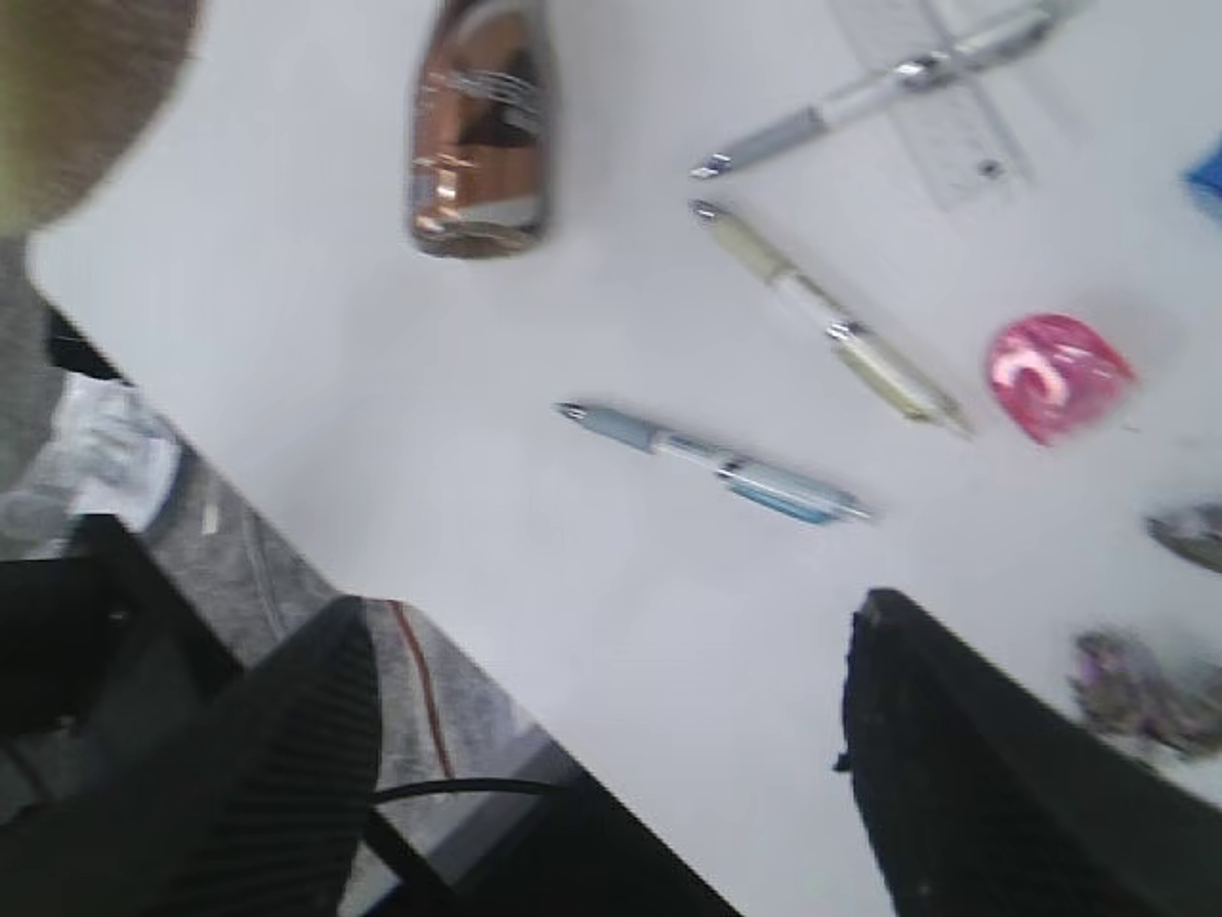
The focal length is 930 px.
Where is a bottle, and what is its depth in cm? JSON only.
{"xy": [480, 134], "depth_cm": 39.5}
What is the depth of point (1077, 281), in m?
0.319
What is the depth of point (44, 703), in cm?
59.6
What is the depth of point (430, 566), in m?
0.464
